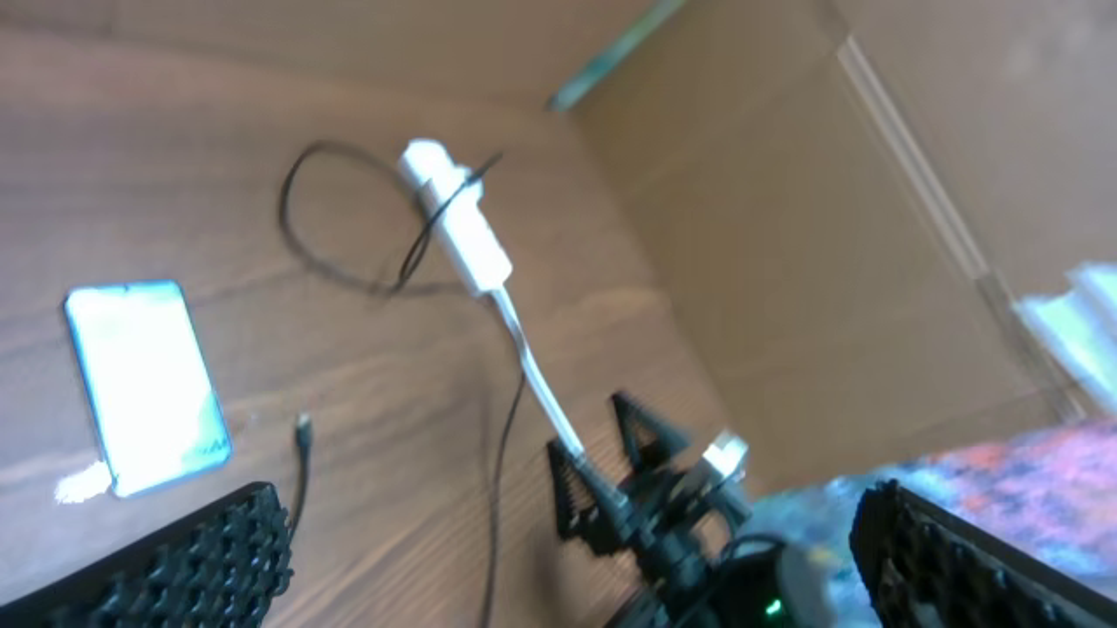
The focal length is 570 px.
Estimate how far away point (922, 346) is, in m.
0.823
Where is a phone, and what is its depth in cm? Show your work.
Position in the image: (152, 395)
Opposite edges: (119, 285), (176, 479)
Span in pixels = √((176 - 119)² + (479 - 285)²) = 202 px
Actual span ≈ 15.8 cm
Depth = focal length × actual span / span in pixels = 570 × 15.8 / 202 = 44.6 cm
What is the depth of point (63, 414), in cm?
39.0
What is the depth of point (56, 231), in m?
0.434
